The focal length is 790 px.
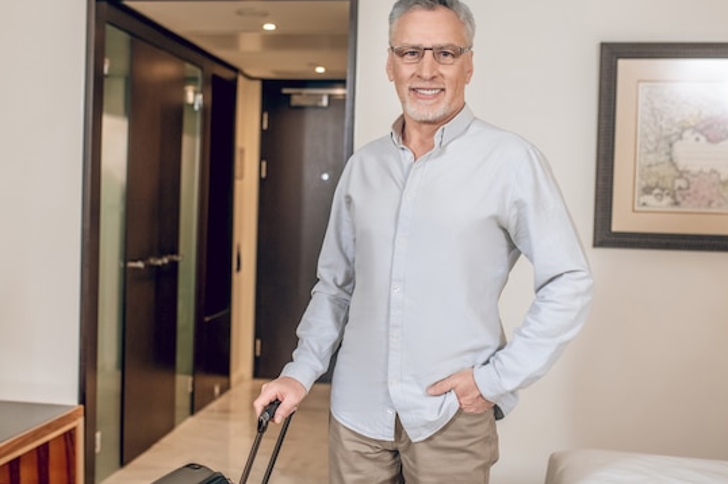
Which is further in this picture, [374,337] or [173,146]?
[173,146]

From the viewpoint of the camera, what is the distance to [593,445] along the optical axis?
2938 millimetres

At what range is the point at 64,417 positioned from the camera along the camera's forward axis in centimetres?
298

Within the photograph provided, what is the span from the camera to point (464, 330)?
5.34 feet

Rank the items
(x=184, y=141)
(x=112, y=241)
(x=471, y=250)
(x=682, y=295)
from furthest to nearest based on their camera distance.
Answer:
(x=184, y=141)
(x=112, y=241)
(x=682, y=295)
(x=471, y=250)

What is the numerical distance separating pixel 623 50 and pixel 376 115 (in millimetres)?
911

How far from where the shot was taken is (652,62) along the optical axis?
2.81 meters

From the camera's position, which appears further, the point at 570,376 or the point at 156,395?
the point at 156,395

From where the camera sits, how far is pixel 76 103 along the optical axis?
3.19 metres

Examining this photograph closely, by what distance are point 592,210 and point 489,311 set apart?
139 cm

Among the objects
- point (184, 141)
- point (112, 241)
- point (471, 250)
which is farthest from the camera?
point (184, 141)

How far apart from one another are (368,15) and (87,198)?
133 centimetres

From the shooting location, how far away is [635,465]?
2.00 metres

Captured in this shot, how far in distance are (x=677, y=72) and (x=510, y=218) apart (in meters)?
1.54

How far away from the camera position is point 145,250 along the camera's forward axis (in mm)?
3965

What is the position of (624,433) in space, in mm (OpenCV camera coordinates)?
(960, 706, 2921)

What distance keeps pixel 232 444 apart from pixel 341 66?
8.06ft

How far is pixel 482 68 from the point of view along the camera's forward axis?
291 centimetres

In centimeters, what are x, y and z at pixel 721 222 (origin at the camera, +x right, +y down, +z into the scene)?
(127, -7, 282)

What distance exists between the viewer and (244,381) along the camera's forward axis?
576cm

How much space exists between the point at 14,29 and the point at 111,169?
2.29ft

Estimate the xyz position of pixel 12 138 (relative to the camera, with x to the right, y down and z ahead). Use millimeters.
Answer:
(-1421, -419, 3220)

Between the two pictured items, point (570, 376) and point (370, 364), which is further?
point (570, 376)
